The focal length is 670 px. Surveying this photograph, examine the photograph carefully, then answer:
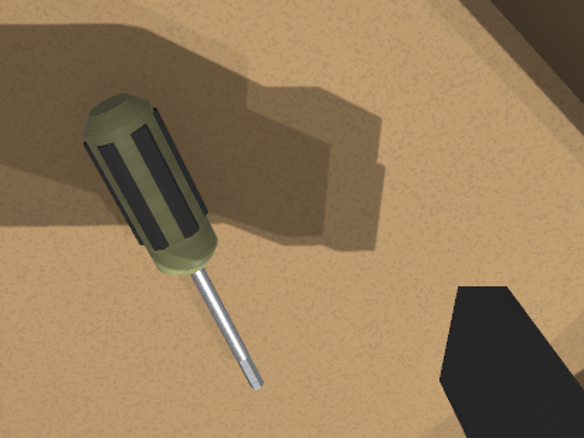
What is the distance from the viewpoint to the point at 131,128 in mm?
122

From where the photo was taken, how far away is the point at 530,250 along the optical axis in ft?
0.55

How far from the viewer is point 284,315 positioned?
0.546ft

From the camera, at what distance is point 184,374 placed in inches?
6.74

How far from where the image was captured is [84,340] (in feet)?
0.53

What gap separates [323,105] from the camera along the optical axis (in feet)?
0.46

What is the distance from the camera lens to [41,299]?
154mm

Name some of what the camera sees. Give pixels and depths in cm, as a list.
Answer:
- bin (301, 90): 13.8 cm
- screwdriver (159, 201): 12.9 cm

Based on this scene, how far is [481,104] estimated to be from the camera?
0.15 meters
